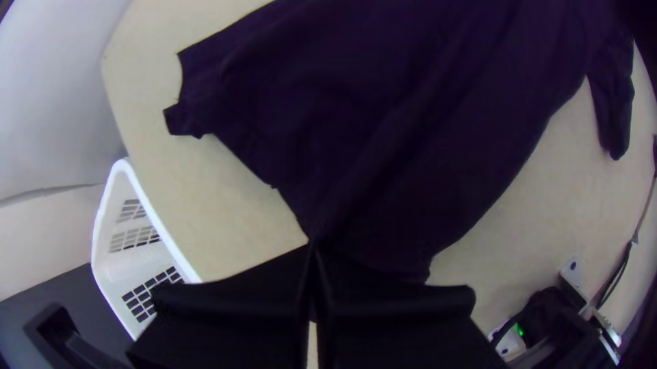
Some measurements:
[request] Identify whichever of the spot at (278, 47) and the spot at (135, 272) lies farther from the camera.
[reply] the spot at (135, 272)
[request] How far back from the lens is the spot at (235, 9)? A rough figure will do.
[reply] approx. 6 inches
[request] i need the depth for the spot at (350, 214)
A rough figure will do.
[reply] approx. 6 inches
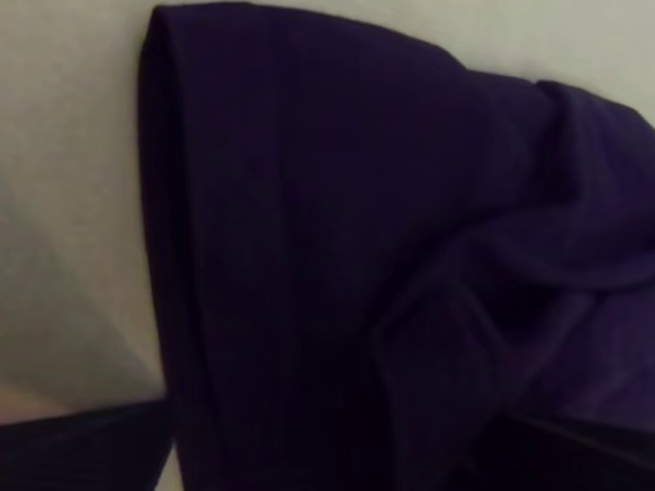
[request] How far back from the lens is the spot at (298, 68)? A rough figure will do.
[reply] approx. 4 inches
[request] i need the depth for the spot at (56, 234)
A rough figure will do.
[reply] approx. 4 inches
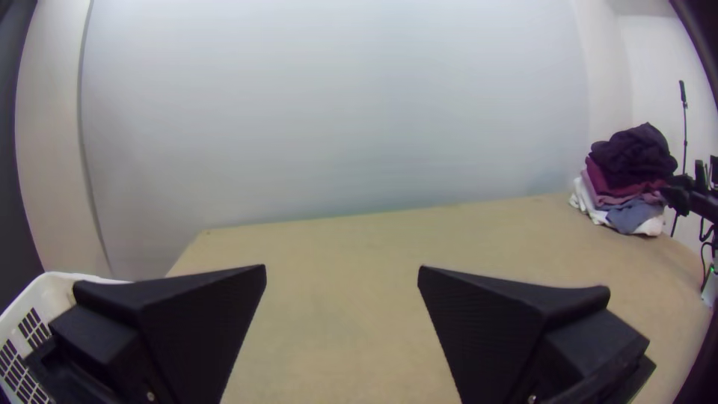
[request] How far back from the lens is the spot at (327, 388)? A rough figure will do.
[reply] approx. 7 inches
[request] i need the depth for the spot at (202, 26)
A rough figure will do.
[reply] approx. 16 inches
